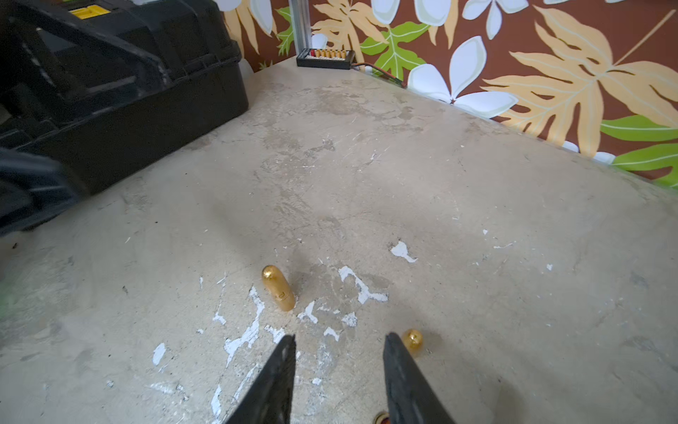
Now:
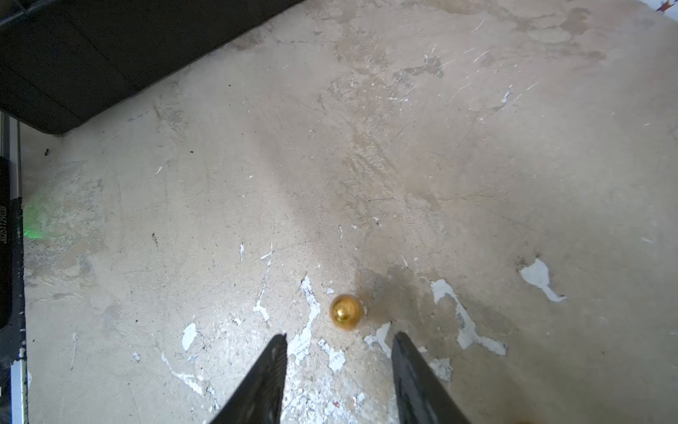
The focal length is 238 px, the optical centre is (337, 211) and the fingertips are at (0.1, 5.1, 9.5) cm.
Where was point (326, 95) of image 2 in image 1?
[259, 170]
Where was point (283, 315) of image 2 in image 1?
[237, 317]
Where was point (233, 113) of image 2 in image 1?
[190, 191]
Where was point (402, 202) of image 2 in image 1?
[316, 226]
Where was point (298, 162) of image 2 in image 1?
[242, 214]
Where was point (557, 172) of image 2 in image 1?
[405, 192]
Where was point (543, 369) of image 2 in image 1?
[410, 302]
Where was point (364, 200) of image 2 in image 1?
[290, 230]
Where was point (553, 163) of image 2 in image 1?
[402, 187]
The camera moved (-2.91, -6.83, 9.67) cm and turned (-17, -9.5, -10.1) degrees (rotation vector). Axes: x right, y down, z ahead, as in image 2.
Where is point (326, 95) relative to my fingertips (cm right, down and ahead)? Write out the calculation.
Match in image 1: (259, 170)
Lens distortion: small
Without the rotation = (259, 170) rotated by (17, 9.5, 10.1) degrees = (310, 83)
Shift in x = 310 − 326 = -16 px
Pixels from centre = 310 − 337 = -27 px
Depth = (focal length × move right − pixels from centre × move ahead) ÷ shift = (238 × (-2.91) − (-27) × 9.67) ÷ (-16) = (-692.58 − (-261.09)) ÷ (-16) = -431.49 ÷ (-16) = 27.0 cm
Right of the camera ≈ -1.3 cm
Down from the camera ≈ -12.2 cm
From the fingertips = (right, down, depth) − fingertips = (-1.3, -12.2, 27.0) − (0.1, 5.1, 9.5) = (-1.4, -17.3, 17.5) cm
Between the fingers? no
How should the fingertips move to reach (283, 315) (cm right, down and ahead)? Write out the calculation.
Match in image 1: (237, 317)
Lens distortion: small
Without the rotation = (237, 317) rotated by (17, 9.5, 10.1) degrees = (277, 224)
Shift in y = 224 − 315 = -91 px
Pixels from centre = 224 − 211 = 13 px
Depth = (focal length × move down − pixels from centre × move ahead) ÷ shift = (238 × (-6.83) − 13 × 9.67) ÷ (-91) = (-1625.54 − 125.71) ÷ (-91) = -1751.25 ÷ (-91) = 19.2 cm
Right of the camera ≈ -4.4 cm
Down from the camera ≈ 7.9 cm
From the fingertips = (right, down, depth) − fingertips = (-4.4, 7.9, 19.2) − (0.1, 5.1, 9.5) = (-4.5, 2.8, 9.7) cm
Between the fingers? no
